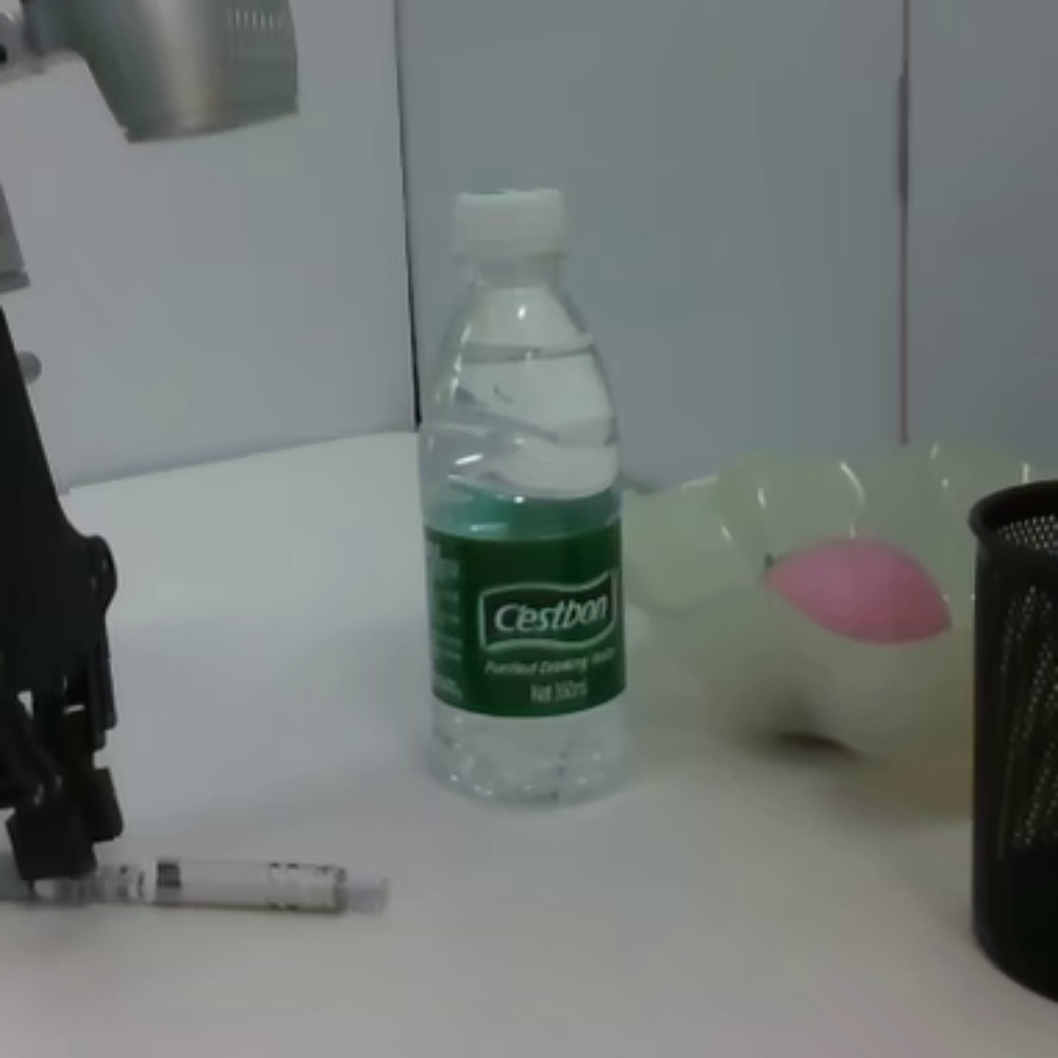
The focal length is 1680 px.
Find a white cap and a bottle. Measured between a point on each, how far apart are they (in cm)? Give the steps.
White cap: pixel (509, 223), depth: about 47.2 cm
Bottle: pixel (520, 495), depth: about 47.2 cm
Offset across the image: about 7.7 cm
Depth offset = 47.2 - 47.2 = 0.0 cm
Distance = sqrt(offset across the image^2 + depth offset^2) = sqrt(7.7^2 + 0.0^2) = 7.7 cm
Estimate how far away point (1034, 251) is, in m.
0.633
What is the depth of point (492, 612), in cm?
47.6
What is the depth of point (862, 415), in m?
0.723
